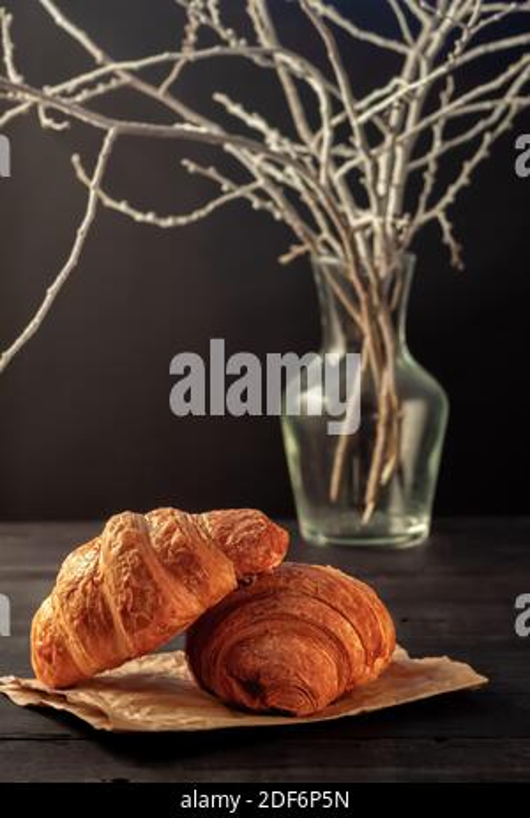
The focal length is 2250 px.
what's the real distance the baked croissant at (145, 585) to the glass vase at (354, 454)
Roughly is fine. Reply in plain English. Straight-line distance, the baked croissant at (145, 585) to the glass vase at (354, 454): 0.4 m.
I need to know if the baked croissant at (145, 585) is closer than 0.5 m to the camera. True or false? False
Give me the range from the camera to the glass vase. Roughly is fine. Answer in a sentence. Measured from the camera, the glass vase is 1.5 m away.
From the camera's point of view, is the spot at pixel (75, 299) or the spot at pixel (158, 576) farther away? Answer in a sentence. Given the spot at pixel (158, 576) and the spot at pixel (75, 299), the farther one from the lens is the spot at pixel (75, 299).
So how far away from us is the spot at pixel (142, 147) in this picture? Roughly is fine. Answer in a sentence. The spot at pixel (142, 147) has a depth from the camera of 1.7 m.
